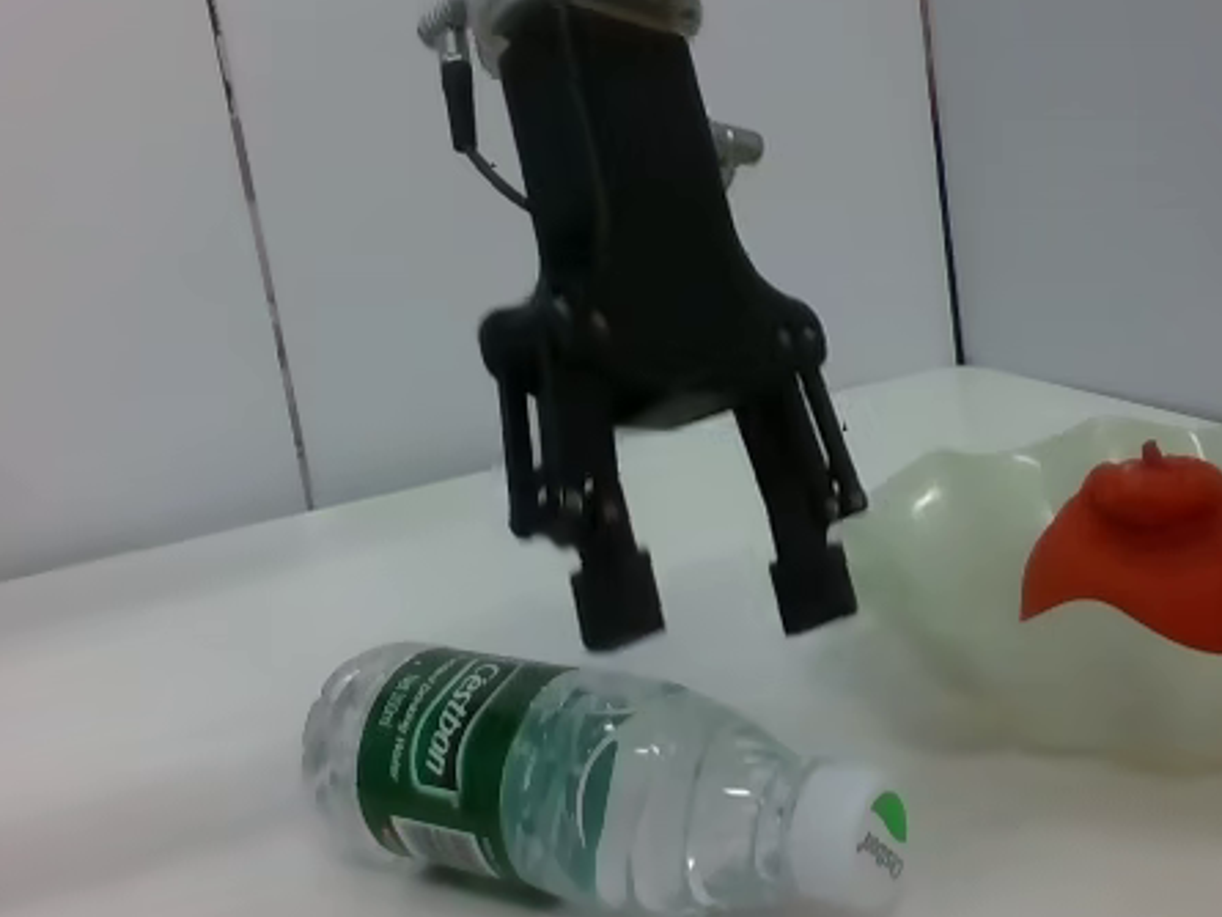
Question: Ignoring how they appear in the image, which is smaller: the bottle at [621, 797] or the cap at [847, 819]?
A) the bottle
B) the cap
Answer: B

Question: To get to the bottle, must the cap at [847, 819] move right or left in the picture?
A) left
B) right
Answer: A

